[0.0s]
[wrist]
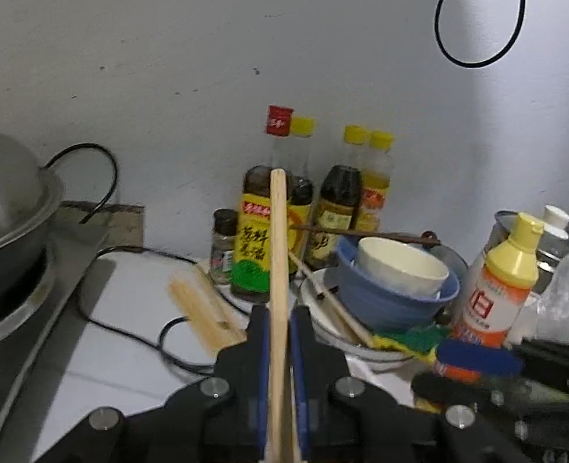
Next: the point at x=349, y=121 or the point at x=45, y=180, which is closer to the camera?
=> the point at x=45, y=180
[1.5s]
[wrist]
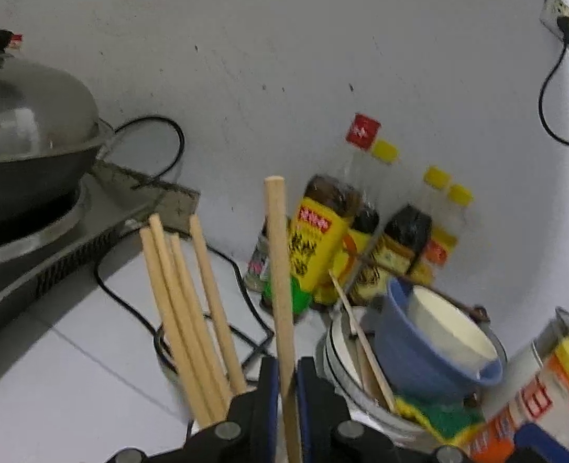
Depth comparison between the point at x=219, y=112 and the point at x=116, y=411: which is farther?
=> the point at x=219, y=112
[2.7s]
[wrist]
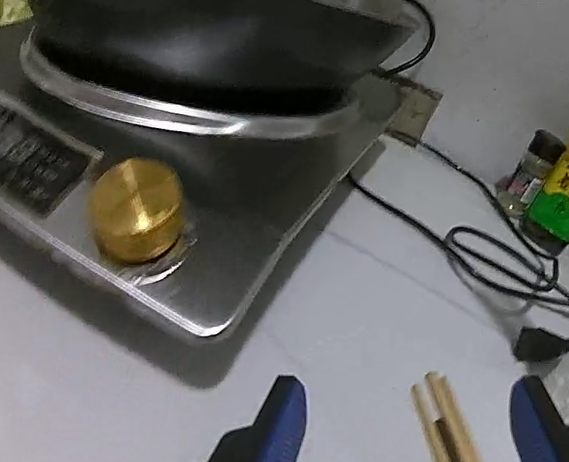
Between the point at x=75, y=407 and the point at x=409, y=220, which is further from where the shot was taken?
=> the point at x=409, y=220
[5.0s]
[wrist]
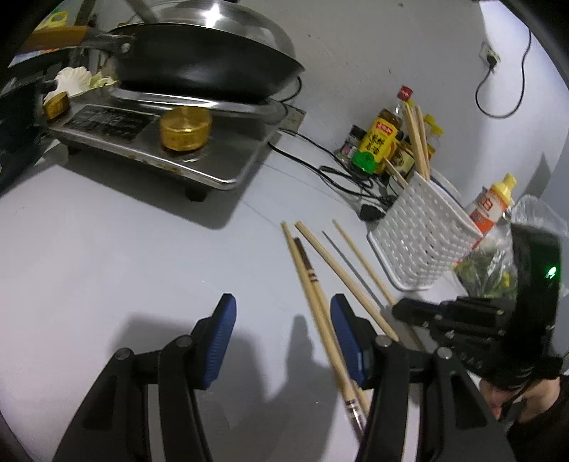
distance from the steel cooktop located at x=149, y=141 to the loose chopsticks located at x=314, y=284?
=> about 190 millimeters
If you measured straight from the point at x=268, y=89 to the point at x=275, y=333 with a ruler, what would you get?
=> about 293 millimeters
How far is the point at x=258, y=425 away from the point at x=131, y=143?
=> about 225 millimeters
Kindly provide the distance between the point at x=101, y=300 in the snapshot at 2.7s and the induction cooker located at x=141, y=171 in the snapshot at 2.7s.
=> about 103 millimeters
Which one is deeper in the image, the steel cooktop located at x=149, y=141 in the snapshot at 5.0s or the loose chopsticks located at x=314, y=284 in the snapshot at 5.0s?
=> the loose chopsticks
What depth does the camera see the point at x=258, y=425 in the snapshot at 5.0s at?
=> about 97 millimeters
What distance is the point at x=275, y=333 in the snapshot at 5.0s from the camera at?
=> about 149 millimeters
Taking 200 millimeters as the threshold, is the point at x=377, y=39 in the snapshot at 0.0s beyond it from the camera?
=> yes
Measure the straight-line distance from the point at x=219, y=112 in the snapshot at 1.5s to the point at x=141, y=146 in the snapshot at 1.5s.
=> about 140 millimeters
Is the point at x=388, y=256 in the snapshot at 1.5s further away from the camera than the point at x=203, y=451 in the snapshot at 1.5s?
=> yes
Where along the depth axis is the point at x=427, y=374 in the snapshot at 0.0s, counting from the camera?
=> about 174 millimeters
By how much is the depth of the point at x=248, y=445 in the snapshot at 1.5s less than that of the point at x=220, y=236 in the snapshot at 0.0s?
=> 422 millimeters
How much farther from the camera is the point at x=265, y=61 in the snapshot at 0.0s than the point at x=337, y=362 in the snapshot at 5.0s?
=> 332 millimeters
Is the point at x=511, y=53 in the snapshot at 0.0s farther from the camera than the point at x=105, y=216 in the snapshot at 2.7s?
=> yes
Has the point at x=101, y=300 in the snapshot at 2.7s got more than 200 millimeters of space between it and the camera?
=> yes
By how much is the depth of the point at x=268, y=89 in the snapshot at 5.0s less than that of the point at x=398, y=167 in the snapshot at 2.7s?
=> 276 millimeters
